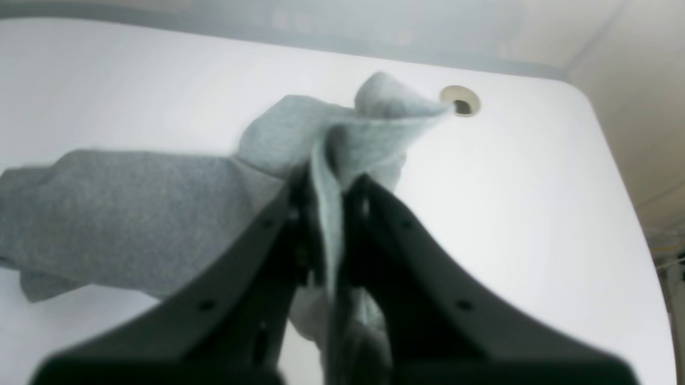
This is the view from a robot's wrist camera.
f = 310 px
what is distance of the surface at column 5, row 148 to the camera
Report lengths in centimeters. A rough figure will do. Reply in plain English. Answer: The surface at column 5, row 148 lies at roughly 38 cm from the camera.
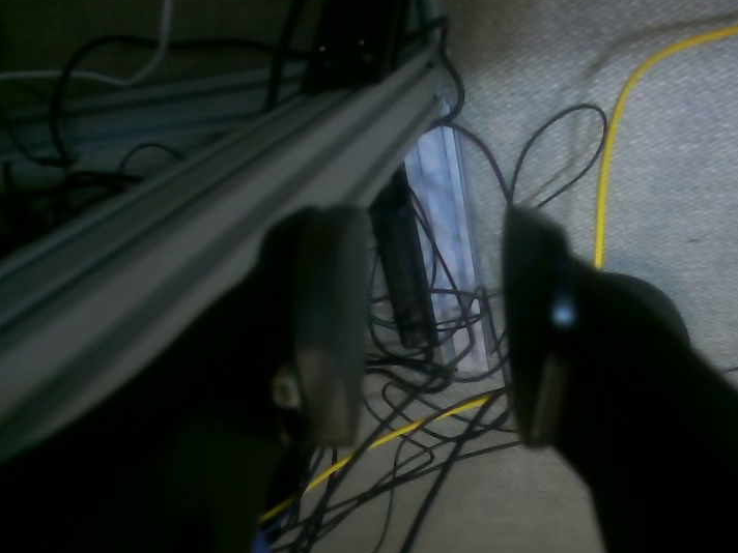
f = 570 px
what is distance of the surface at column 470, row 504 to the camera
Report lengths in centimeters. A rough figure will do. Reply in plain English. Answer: The surface at column 470, row 504 lies at roughly 94 cm from the camera.
